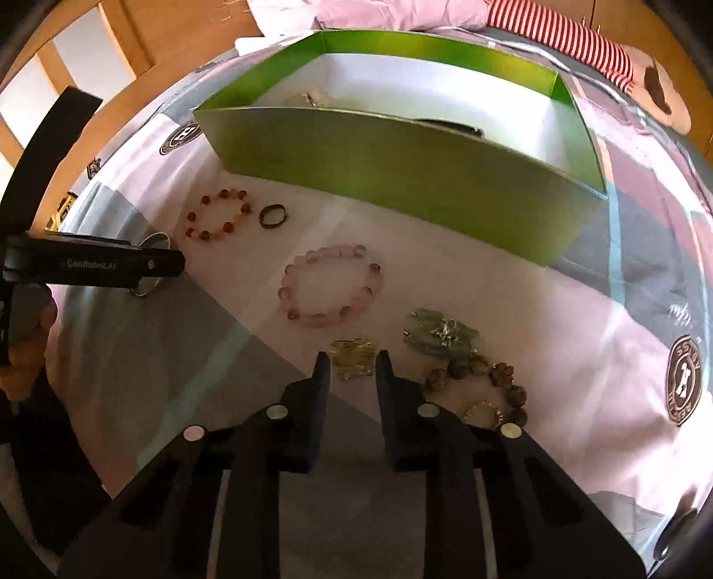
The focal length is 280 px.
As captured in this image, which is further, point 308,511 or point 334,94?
point 334,94

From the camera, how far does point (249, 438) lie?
0.06 m

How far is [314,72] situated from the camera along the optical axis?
0.25 m

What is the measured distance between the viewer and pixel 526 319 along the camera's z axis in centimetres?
13.5

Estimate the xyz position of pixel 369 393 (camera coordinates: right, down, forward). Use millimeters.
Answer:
(9, 52, 131)

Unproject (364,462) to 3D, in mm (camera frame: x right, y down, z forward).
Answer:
(6, 85, 116)

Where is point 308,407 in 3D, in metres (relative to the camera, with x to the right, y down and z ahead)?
(-0.013, 0.036, 0.079)

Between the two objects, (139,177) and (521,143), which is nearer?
(521,143)

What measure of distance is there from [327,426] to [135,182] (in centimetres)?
35.1

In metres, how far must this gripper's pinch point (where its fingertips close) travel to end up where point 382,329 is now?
0.03

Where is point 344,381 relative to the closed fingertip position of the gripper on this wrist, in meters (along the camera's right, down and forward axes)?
(-0.005, 0.010, 0.006)

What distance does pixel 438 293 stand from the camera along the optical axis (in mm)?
148

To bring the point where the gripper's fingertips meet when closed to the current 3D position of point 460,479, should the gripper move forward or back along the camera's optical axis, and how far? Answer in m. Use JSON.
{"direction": "back", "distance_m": 0.081}

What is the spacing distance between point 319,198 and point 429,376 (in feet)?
0.45

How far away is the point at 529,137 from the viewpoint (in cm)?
19.8

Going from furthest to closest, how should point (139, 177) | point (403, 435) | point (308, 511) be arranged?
point (139, 177) > point (308, 511) > point (403, 435)

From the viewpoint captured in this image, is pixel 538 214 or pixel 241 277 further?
pixel 241 277

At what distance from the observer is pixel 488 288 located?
0.476 feet

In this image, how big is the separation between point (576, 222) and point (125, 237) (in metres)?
0.36

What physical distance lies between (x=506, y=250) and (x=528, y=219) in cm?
3.3

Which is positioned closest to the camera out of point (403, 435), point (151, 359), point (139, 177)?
point (403, 435)

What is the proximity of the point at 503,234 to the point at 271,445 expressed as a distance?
15.7 centimetres

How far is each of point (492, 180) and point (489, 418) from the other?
0.12 meters

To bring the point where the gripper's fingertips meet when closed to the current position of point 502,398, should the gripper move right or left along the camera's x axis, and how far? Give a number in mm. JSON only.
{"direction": "right", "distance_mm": 77}

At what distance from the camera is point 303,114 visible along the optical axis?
0.416 feet

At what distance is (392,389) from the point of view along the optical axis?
3.46 inches

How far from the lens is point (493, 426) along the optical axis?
11.3 cm
